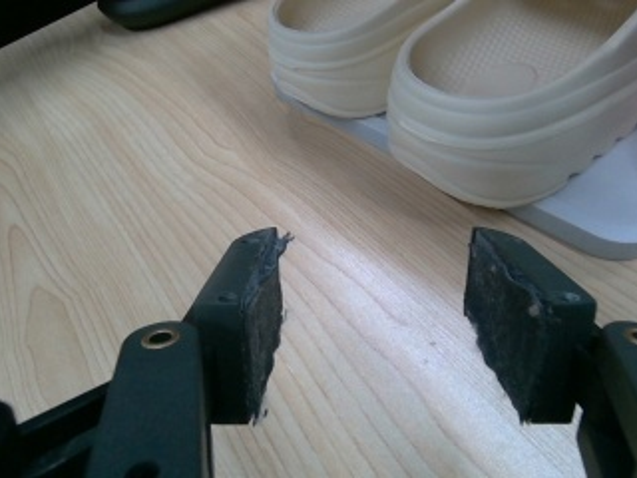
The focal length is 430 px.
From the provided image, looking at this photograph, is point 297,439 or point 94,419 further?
point 297,439

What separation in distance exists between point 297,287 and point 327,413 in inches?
2.27

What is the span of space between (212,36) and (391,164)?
0.708 feet

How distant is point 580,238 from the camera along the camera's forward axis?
0.575 feet

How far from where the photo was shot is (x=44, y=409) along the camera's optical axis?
0.633ft

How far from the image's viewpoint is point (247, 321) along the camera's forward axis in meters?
0.07

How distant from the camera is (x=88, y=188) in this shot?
0.902 ft

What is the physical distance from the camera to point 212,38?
35.4 cm

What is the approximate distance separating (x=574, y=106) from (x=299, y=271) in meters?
0.13

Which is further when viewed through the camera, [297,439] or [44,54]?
[44,54]

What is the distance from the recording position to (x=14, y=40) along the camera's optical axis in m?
0.44

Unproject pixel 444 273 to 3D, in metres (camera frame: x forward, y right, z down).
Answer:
(0.187, 0.055, 0.015)

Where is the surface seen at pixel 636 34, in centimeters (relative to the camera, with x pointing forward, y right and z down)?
(15.1, 11.6, -7.5)

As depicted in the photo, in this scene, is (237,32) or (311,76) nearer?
(311,76)

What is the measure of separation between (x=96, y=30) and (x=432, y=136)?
1.246 feet

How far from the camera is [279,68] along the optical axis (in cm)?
23.2

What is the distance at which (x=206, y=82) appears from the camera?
0.32 metres
